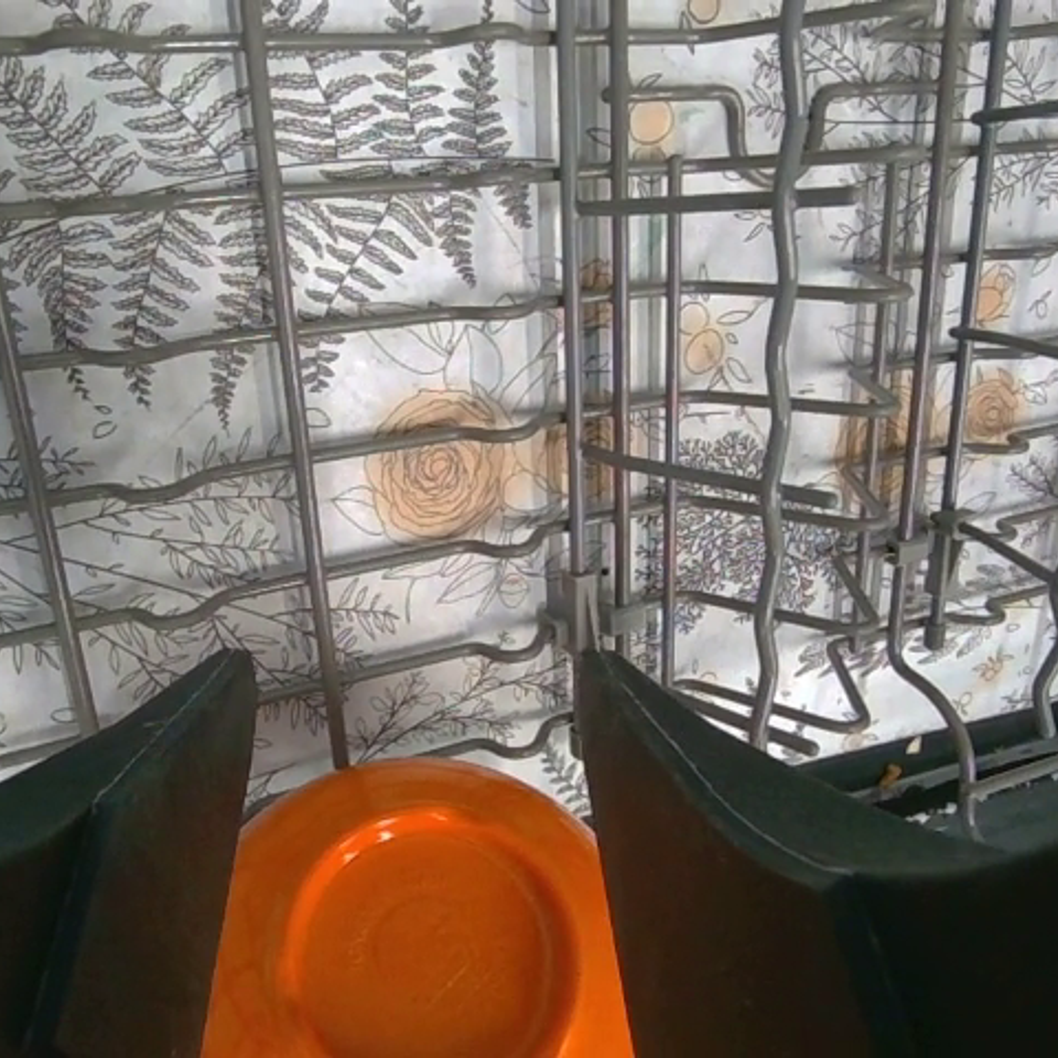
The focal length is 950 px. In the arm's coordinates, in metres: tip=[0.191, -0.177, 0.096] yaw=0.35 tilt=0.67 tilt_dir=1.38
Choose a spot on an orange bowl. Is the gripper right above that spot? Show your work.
Orange bowl: pixel (419, 920)
Spot straight below the gripper: (294, 524)
Offset right in the image: about 0.003 m
Offset up in the image: about -0.054 m
Image right, in the arm's axes = (cos(yaw), sin(yaw)) = (cos(0.35), sin(0.35)) = (0.939, 0.343)
Image up, in the arm's axes = (-sin(yaw), cos(yaw)) = (-0.343, 0.939)
Move = offset right * image right + offset up * image up = 0.003 * (0.939, 0.343) + (-0.054) * (-0.343, 0.939) = (0.021, -0.050) m
Goal = tip + move = (0.191, -0.177) + (0.021, -0.050) = (0.212, -0.227) m
Distance to move = sqrt(0.021^2 + (-0.050)^2) = 0.054 m
Lined up (within 0.02 m)? 0.054 >= 0.02, so no
